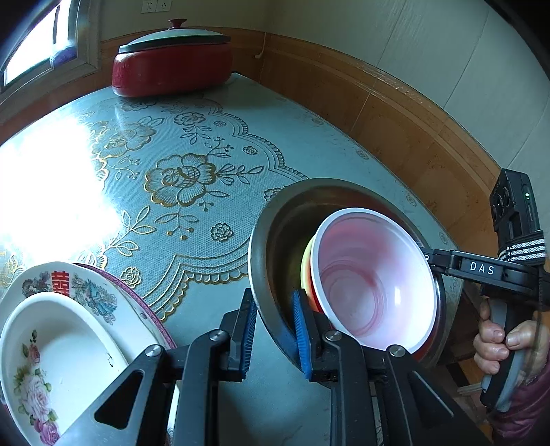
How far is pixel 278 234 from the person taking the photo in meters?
0.138

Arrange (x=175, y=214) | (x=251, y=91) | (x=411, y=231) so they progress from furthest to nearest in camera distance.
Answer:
(x=251, y=91), (x=175, y=214), (x=411, y=231)

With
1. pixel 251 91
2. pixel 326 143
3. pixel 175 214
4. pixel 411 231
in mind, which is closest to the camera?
pixel 411 231

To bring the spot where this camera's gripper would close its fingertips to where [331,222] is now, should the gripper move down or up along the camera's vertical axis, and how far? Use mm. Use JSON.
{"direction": "up", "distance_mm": 46}

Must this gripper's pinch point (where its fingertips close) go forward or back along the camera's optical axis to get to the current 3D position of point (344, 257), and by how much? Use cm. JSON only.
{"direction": "forward", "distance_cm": 3.0}

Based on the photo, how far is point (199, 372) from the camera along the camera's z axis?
55mm

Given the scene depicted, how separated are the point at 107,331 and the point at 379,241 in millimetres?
203

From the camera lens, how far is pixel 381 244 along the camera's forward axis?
15.6cm

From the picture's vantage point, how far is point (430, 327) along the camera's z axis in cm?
10.5

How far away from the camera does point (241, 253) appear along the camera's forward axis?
7.25 inches

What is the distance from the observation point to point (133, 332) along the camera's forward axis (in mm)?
91

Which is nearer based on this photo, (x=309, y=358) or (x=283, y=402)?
(x=309, y=358)

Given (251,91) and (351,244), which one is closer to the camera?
(351,244)

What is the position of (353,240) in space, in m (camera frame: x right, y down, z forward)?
(0.062, 0.001, 0.155)

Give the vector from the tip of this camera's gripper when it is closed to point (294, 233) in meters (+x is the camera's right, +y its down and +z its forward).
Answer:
(0.015, -0.039, 0.021)

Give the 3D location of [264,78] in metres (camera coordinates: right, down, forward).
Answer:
(-0.068, -1.184, 1.219)

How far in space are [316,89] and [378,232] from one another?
4.069 ft

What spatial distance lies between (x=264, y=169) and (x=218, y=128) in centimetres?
12.4

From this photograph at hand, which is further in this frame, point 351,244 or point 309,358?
point 351,244

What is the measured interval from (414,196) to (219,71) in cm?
50.5

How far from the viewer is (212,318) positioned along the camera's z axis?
0.483 feet

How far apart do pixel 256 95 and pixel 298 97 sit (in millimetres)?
911

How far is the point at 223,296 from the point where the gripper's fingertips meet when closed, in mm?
50

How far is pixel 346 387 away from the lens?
49 millimetres

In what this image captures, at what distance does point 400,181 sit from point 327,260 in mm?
304

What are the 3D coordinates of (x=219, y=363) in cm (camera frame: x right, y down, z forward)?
(-2.0, 4.5, 6.5)

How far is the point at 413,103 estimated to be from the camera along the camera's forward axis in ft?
2.138
